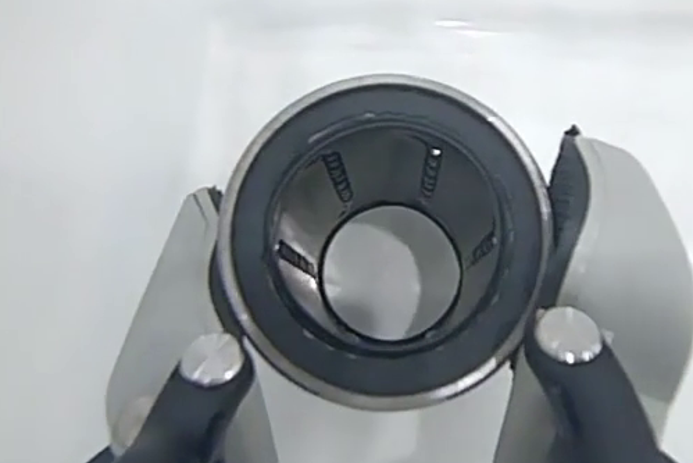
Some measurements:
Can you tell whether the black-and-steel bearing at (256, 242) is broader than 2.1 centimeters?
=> Yep
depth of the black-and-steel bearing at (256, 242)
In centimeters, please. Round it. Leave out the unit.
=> 11
